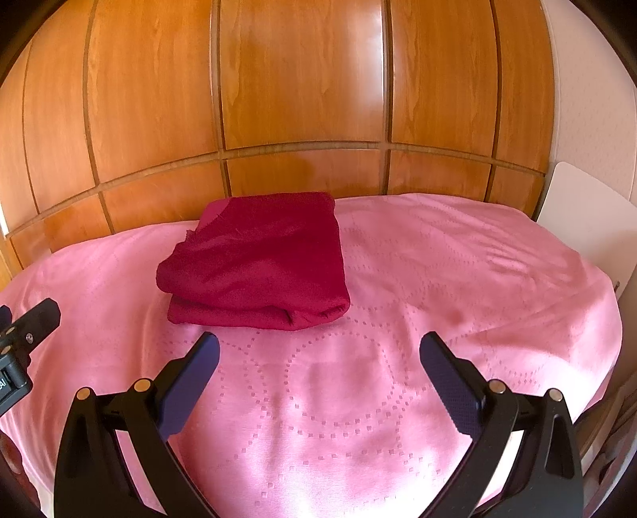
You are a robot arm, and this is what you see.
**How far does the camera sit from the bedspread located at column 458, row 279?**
13.2 inches

